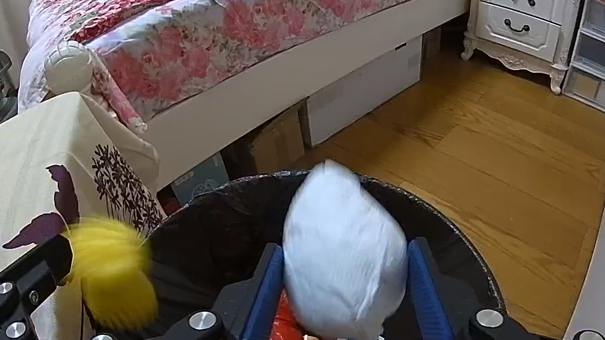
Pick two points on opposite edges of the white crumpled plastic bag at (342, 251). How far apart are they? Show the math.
Actual size ~ 3.9 cm
Edges: (283, 251), (407, 251)
Size in pixels = 407 - 283 = 124 px
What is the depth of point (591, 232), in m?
0.877
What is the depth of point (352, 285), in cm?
9.8
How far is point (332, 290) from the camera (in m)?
0.099
